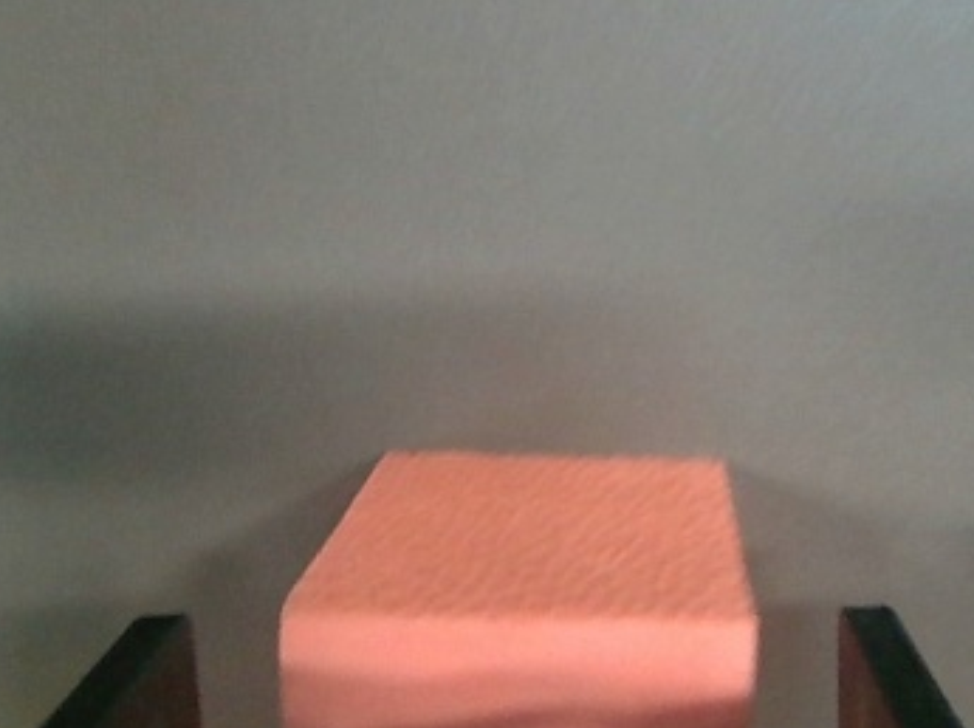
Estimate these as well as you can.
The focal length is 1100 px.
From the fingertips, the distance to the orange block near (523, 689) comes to 30 mm.
